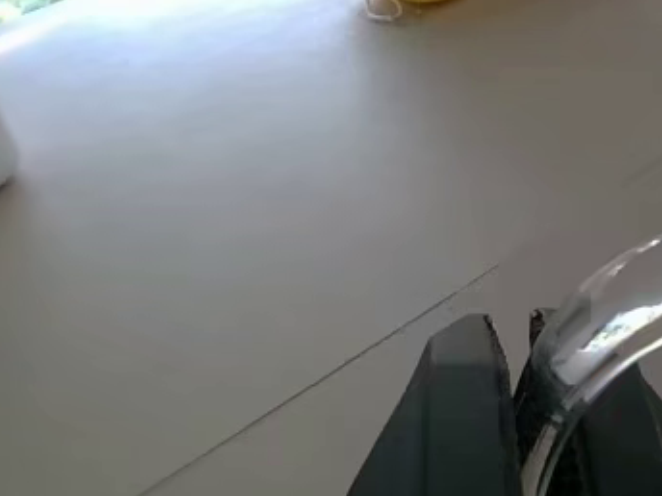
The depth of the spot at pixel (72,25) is 18.5 in.
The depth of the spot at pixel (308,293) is 9.6 in.
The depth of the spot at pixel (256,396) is 8.5 in.
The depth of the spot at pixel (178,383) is 9.0 in.
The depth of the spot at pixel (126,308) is 10.3 in.
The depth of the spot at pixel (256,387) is 8.6 in.
